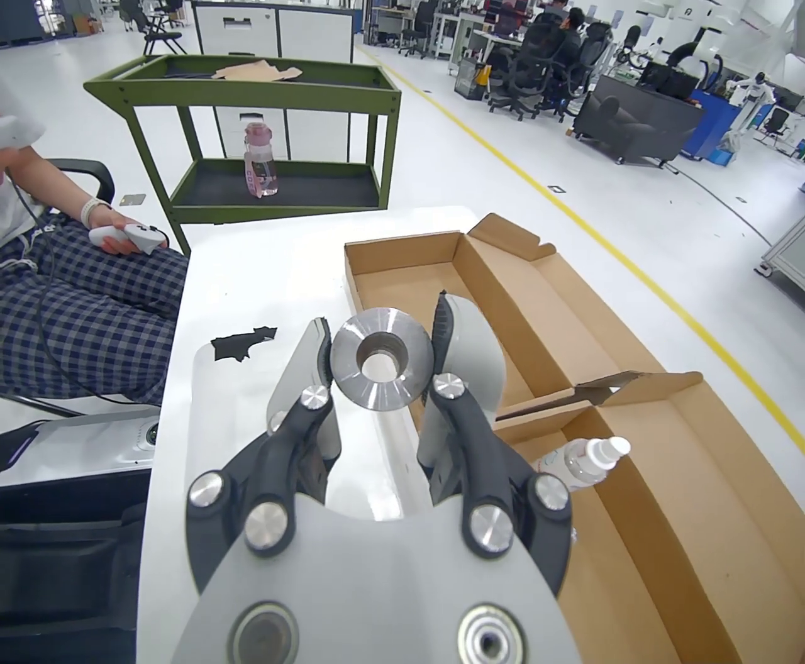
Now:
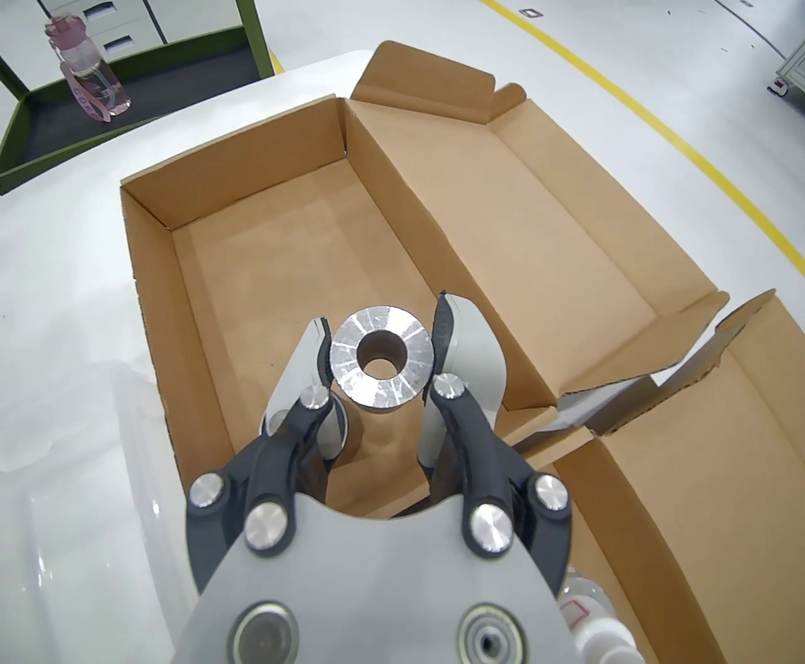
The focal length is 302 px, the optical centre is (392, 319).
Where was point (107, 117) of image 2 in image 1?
[259, 194]
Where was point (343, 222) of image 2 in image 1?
[448, 294]
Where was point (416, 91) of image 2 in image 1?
[499, 237]
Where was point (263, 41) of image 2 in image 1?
[387, 183]
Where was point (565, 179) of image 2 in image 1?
[576, 300]
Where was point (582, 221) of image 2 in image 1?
[586, 325]
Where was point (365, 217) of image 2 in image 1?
[461, 295]
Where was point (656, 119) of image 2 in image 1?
[651, 281]
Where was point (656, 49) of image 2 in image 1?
[655, 229]
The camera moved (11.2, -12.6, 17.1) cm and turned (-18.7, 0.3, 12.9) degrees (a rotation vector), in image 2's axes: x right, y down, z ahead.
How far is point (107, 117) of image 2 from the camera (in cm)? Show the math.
Same point in image 1: (259, 194)
Lens distortion: too large to triangulate
Estimated depth ≈ 66.8 cm
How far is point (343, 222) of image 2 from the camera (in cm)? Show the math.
Same point in image 1: (448, 294)
Lens distortion: small
With the camera's turn undone = (448, 294) rotated by (18.7, -0.3, -12.9) degrees = (432, 176)
Shift in x = 432 − 343 = 89 px
Pixels from centre = 432 − 392 = 40 px
Depth = (focal length × move right − pixels from centre × move ahead) / shift = (302 × 11.2 − 40 × 17.1) / 89 = (3382.4 − 684) / 89 = 2698.4 / 89 = 30.3 cm
